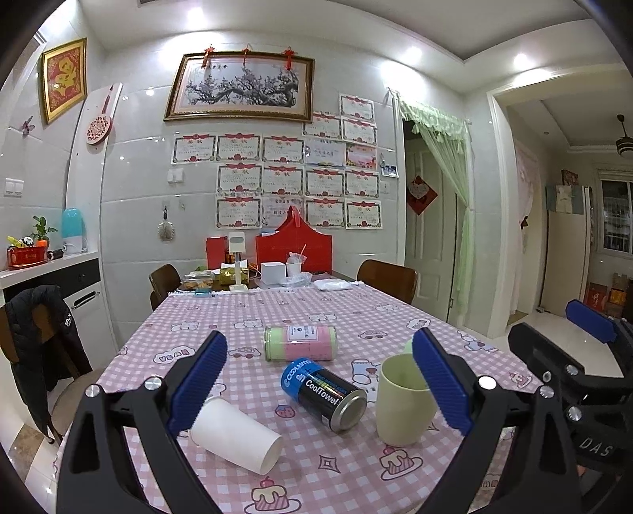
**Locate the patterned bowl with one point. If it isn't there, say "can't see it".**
can't see it

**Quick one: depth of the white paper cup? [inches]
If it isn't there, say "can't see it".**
7.6

